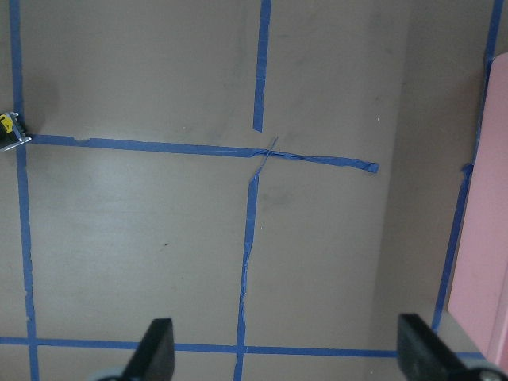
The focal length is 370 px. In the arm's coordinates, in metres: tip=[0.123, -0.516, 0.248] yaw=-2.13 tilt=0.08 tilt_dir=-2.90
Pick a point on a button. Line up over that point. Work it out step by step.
Button: at (8, 128)
Going straight down, the gripper lands at: (255, 208)
Error right in the image ≈ -0.231 m
Error up in the image ≈ 0.092 m
Image right, in the arm's axes = (cos(yaw), sin(yaw)) = (cos(-2.13), sin(-2.13)) = (-0.531, -0.848)
Image up, in the arm's axes = (-sin(yaw), cos(yaw)) = (0.848, -0.531)
Move = error right * image right + error up * image up = -0.231 * (-0.531, -0.848) + 0.092 * (0.848, -0.531) = (0.201, 0.147) m
New position = tip + move = (0.123, -0.516) + (0.201, 0.147) = (0.324, -0.369) m
Distance to move = sqrt(0.201^2 + 0.147^2) = 0.249 m
Already lined up (within 0.02 m)? 0.249 >= 0.02, so no
